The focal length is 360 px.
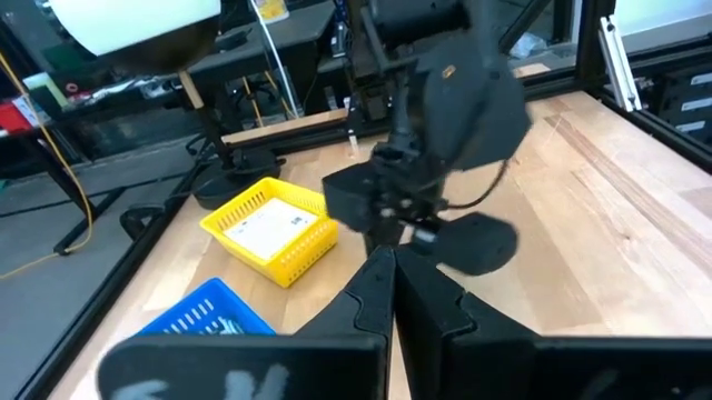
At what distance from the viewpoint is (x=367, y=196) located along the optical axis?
0.826ft

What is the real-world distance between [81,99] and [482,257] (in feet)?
8.341

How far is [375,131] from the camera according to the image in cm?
65.2

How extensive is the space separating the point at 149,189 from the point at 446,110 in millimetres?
3245

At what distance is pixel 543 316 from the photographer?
0.989 feet

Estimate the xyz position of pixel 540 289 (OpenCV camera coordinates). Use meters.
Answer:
(0.163, 0.078, 0.322)

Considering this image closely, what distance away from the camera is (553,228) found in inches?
14.88

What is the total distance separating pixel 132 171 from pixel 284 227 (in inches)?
141.05

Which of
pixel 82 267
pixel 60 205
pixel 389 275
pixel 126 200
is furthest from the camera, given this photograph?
pixel 60 205

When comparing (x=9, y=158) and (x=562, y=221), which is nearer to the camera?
(x=562, y=221)

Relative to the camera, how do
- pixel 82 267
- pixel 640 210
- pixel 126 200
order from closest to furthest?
1. pixel 640 210
2. pixel 82 267
3. pixel 126 200

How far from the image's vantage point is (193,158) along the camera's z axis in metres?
3.290

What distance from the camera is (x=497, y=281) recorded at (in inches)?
13.43

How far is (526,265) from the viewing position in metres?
0.349

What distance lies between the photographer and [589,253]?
0.341 m

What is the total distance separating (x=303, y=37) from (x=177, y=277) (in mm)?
700

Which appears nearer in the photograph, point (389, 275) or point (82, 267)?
point (389, 275)

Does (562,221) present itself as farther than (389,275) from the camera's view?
Yes

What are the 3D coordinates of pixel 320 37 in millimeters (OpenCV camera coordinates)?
(-101, -440, 947)

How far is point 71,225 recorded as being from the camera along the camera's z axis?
2753 mm

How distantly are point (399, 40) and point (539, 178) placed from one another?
0.284m

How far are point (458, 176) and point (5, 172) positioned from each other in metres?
5.328

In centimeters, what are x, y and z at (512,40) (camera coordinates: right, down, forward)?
(24.7, -26.3, 57.7)
